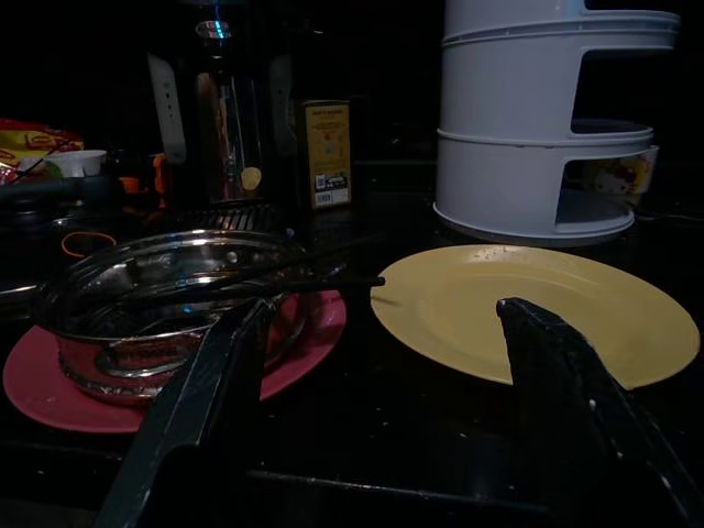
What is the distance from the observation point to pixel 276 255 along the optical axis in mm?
330

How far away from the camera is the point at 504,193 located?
47.0cm

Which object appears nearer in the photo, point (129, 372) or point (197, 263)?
point (129, 372)

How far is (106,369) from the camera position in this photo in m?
0.218

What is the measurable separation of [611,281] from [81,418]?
0.378m

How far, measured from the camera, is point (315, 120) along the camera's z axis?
1.913 feet

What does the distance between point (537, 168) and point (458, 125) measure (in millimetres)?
100

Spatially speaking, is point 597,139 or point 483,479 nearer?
point 483,479

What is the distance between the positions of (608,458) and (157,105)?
53.4 cm

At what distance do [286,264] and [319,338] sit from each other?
0.171 ft

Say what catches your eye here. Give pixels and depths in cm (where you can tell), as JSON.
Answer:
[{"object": "clear glass bowl", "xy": [165, 288]}, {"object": "glossy pink plate", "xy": [318, 330], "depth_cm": 29.7}]

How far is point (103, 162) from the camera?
62.8 cm

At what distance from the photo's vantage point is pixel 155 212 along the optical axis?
0.577 metres

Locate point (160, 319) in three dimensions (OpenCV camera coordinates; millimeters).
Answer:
(-128, 39, 293)

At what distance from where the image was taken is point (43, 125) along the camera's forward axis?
66.5cm

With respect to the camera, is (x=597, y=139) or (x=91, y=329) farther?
(x=597, y=139)

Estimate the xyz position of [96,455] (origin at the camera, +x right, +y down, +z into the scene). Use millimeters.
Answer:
(-124, 94, 213)

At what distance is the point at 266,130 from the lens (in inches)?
19.70
